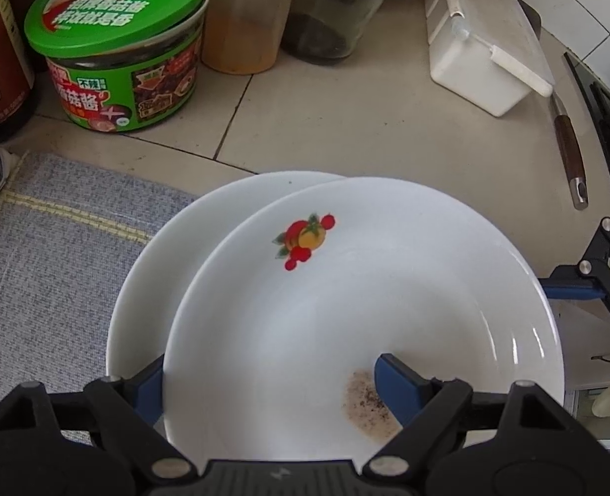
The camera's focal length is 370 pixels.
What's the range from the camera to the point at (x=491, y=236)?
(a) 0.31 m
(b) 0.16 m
b

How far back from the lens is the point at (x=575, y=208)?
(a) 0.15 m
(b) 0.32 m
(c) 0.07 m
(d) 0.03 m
b

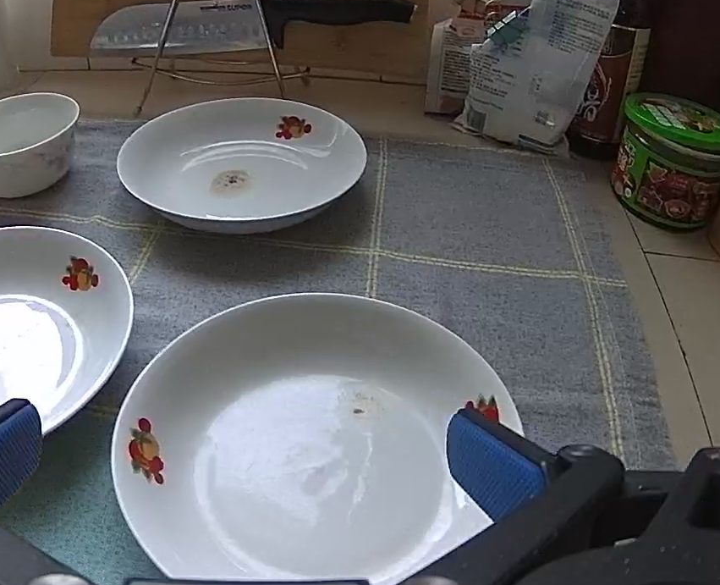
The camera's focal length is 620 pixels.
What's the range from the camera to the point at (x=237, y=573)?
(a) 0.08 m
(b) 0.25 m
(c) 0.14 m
b

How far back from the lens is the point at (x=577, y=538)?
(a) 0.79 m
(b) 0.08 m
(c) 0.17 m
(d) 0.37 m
b

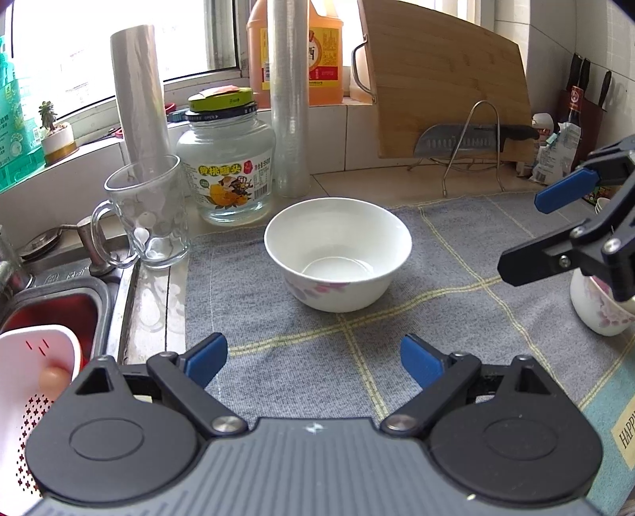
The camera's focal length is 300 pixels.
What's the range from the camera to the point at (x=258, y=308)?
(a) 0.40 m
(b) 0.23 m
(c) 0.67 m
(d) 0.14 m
b

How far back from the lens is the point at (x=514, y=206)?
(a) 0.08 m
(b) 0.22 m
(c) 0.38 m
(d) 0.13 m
c

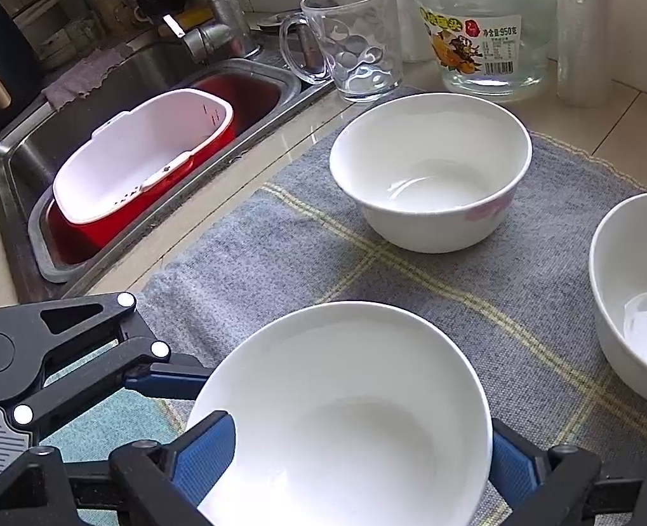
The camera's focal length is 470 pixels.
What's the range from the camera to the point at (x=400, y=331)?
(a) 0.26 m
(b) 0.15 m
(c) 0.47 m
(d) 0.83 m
b

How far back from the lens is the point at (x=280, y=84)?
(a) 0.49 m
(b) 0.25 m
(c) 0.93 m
a

